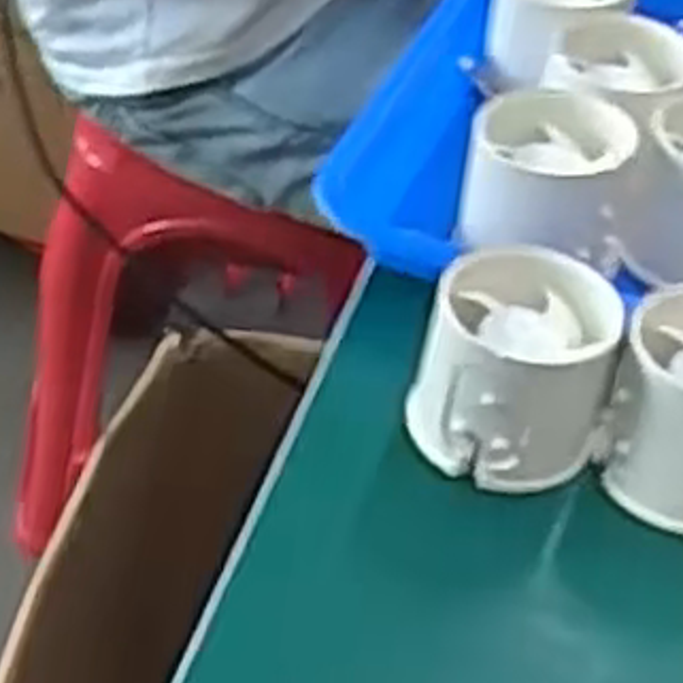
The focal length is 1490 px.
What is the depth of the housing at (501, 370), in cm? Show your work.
Edges: (547, 248), (480, 489)
Actual span ≈ 7.4 cm
Span in the image = √((547 − 480)² + (489 − 248)²) = 250 px
Depth = focal length × actual span / span in the image = 1490 × 7.4 / 250 = 44.1 cm
